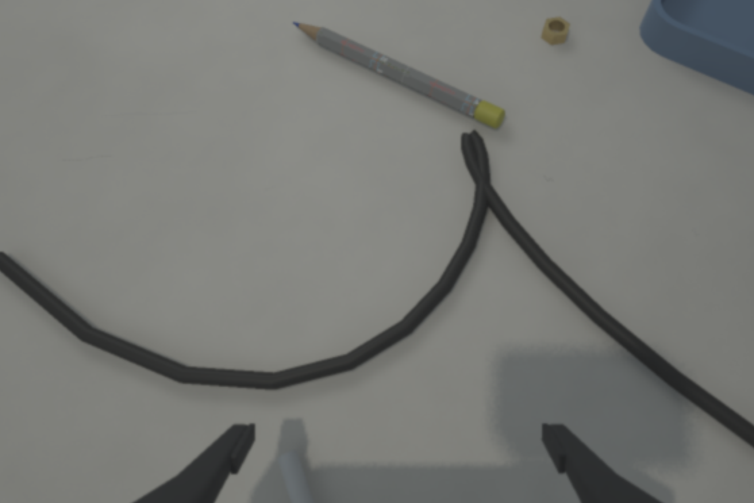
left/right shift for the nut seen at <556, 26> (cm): right 8
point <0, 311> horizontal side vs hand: left
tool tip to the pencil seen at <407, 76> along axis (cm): 11
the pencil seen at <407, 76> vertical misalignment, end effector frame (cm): up 13
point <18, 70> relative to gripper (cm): left 21, then up 13, then forward 14
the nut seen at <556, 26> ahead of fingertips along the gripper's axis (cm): 13
